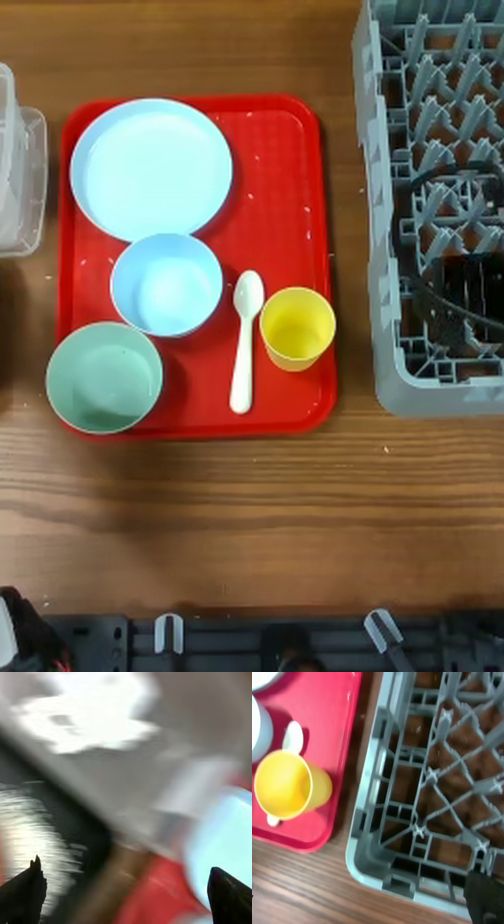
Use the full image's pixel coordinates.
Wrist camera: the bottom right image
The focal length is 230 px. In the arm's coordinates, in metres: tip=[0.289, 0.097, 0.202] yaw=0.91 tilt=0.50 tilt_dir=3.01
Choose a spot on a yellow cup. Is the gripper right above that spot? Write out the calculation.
Yellow cup: at (286, 783)
Where the gripper would land: (400, 824)
Gap right in the picture ≈ -0.146 m
Gap up in the picture ≈ 0.052 m
Picture right, in the arm's axes = (cos(yaw), sin(yaw)) = (cos(0.91), sin(0.91)) = (0.614, 0.790)
Picture up, in the arm's axes = (-sin(yaw), cos(yaw)) = (-0.790, 0.614)
Move = gap right · picture right + gap up · picture up = -0.146 · (0.614, 0.790) + 0.052 · (-0.790, 0.614) = (-0.131, -0.083) m
Goal = tip + move = (0.289, 0.097) + (-0.131, -0.083) = (0.158, 0.014) m
Length of the move = √((-0.131)² + (-0.083)²) = 0.155 m
Lined up (within 0.02 m)? 0.155 ≥ 0.02, so no
